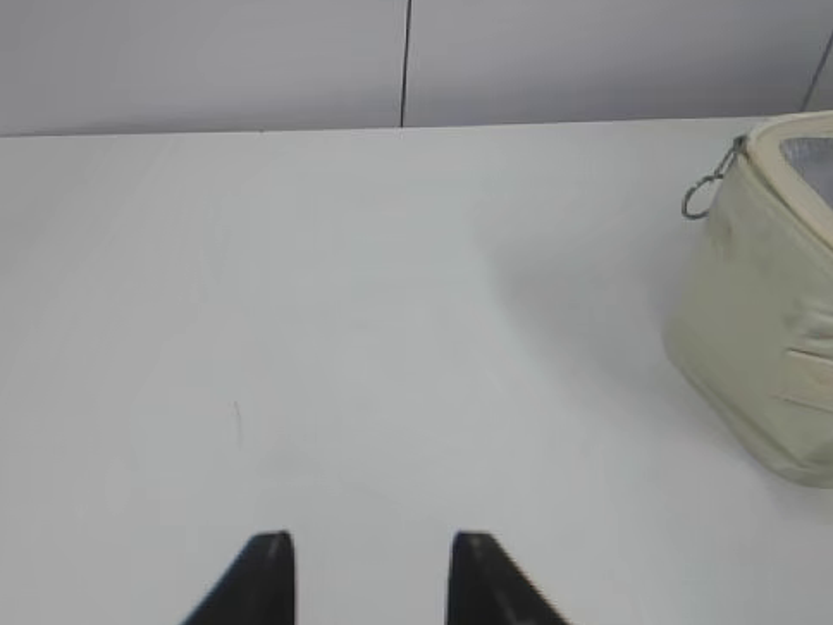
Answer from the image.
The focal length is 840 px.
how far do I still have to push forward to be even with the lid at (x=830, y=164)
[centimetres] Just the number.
33
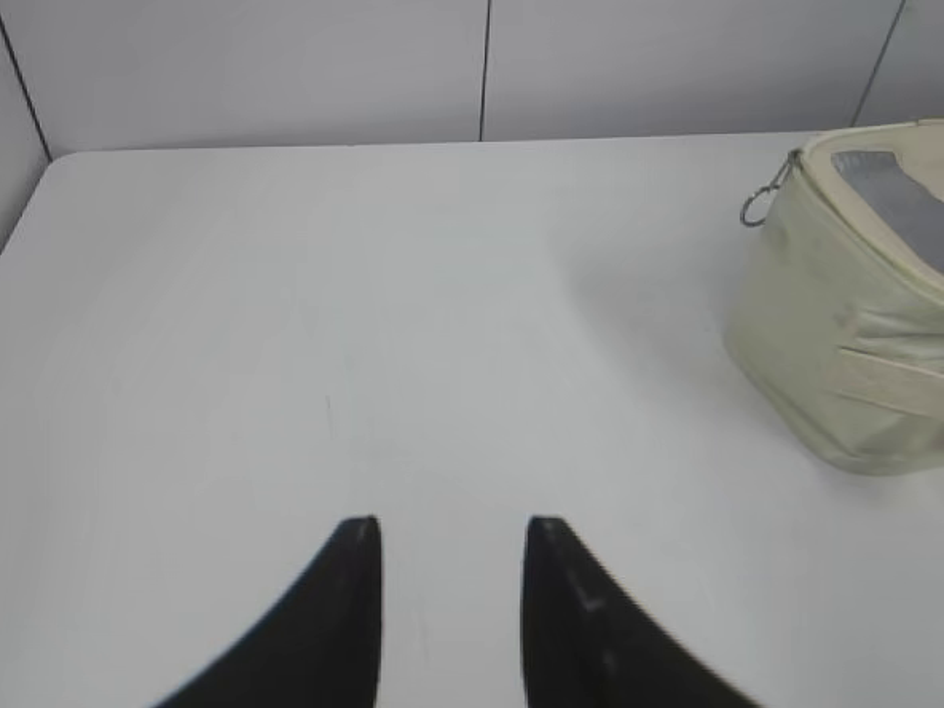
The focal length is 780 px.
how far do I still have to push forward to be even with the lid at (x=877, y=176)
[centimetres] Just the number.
33
